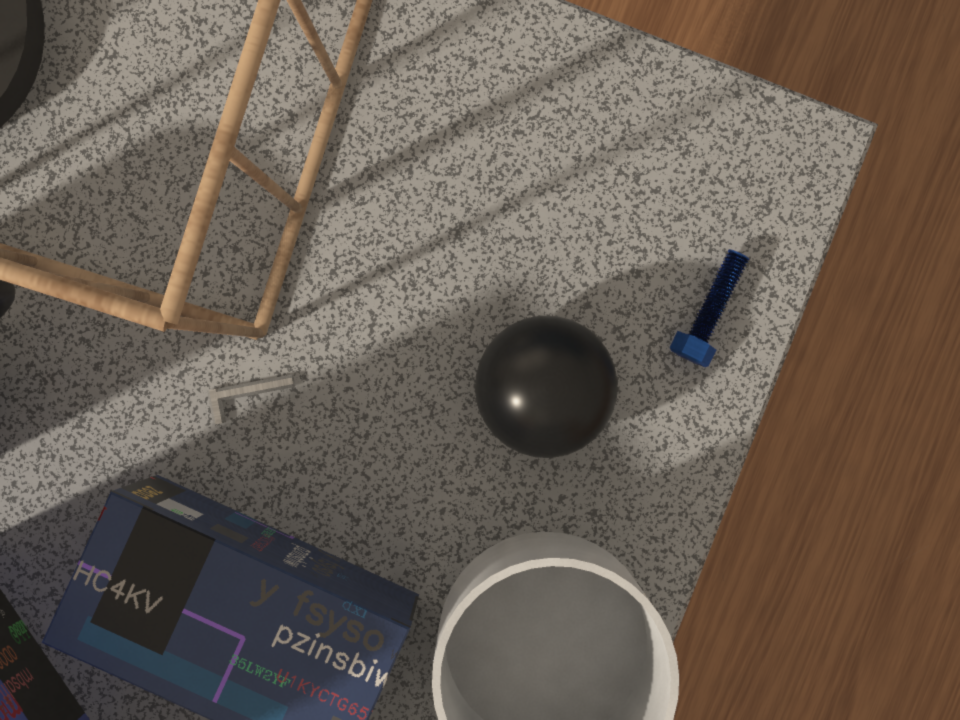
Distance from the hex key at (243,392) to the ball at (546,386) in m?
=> ~0.134m.
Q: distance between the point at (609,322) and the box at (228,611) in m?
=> ~0.197m.
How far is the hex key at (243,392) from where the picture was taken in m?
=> ~0.608m.
